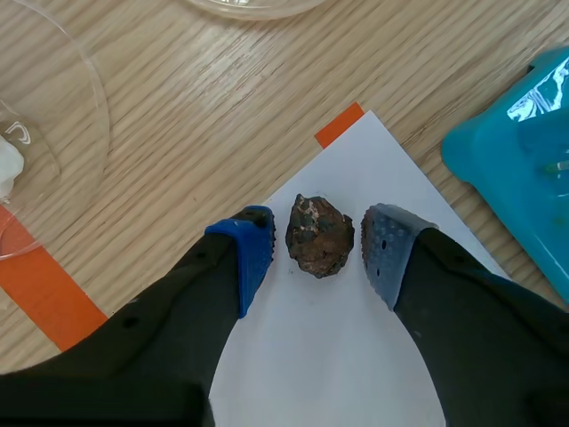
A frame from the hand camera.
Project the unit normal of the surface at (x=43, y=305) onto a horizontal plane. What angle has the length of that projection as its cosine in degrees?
90

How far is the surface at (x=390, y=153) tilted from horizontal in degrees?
0

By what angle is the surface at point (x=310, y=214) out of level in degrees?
30

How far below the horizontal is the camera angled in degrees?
89

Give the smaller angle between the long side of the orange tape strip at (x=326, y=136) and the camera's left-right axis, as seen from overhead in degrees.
41

